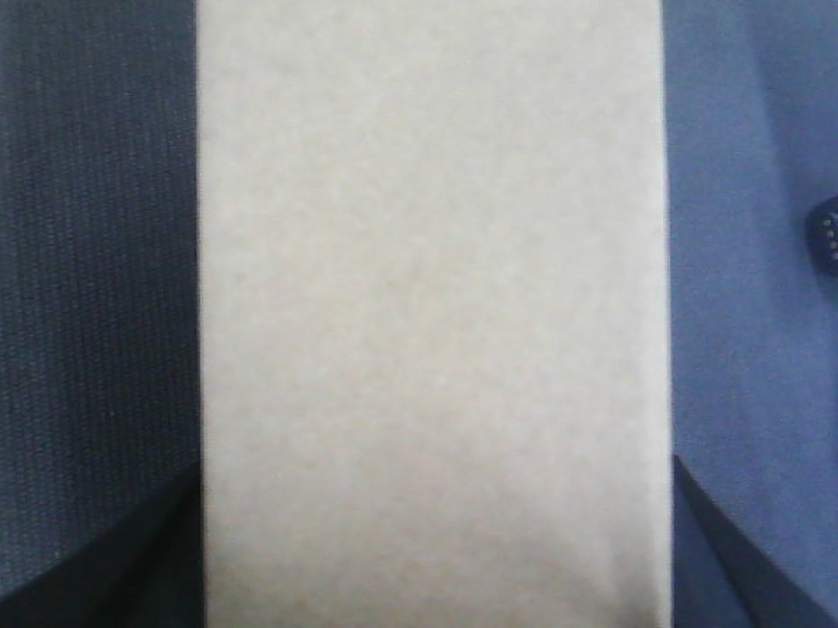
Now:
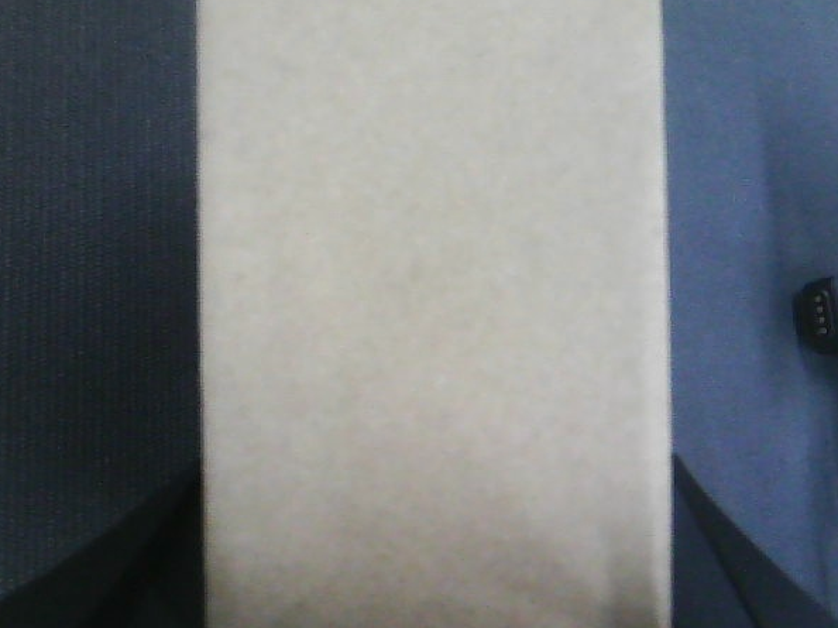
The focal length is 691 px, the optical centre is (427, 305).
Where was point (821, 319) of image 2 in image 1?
[833, 244]
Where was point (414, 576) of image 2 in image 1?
moved
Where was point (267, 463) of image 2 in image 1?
moved
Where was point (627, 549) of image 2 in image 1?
moved
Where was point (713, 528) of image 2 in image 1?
on the gripper
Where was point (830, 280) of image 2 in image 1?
out of view
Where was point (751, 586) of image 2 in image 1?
on the gripper
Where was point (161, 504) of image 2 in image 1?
on the gripper
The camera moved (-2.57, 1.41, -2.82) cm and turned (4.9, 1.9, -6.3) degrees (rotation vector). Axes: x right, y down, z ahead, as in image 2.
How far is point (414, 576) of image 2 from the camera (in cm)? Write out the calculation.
Match in image 1: it moved, so can't triangulate
Depth ≈ 7.2 cm
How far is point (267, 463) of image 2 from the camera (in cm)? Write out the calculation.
Match in image 1: it moved, so can't triangulate
Depth ≈ 7.4 cm
